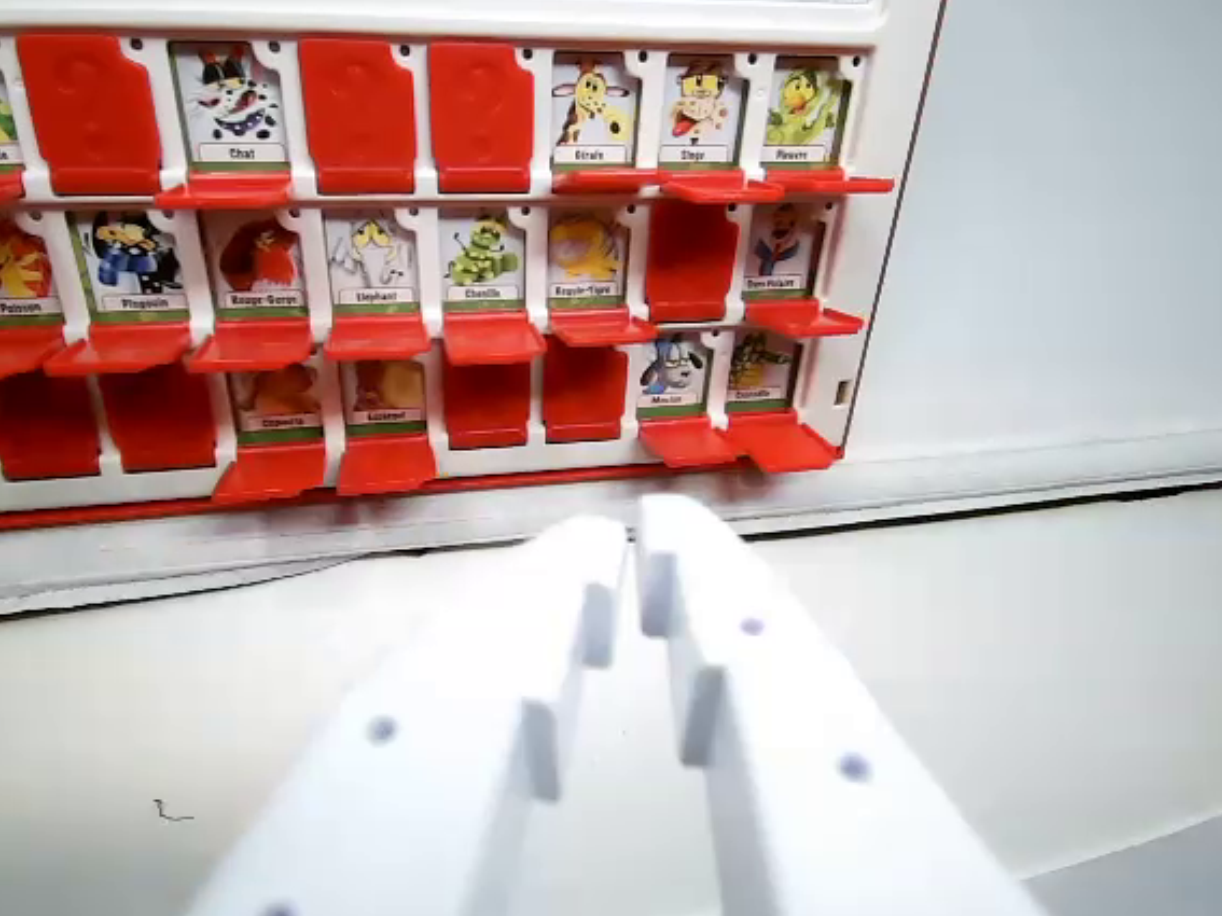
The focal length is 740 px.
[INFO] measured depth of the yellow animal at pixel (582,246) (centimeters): 23
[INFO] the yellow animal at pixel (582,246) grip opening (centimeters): 2
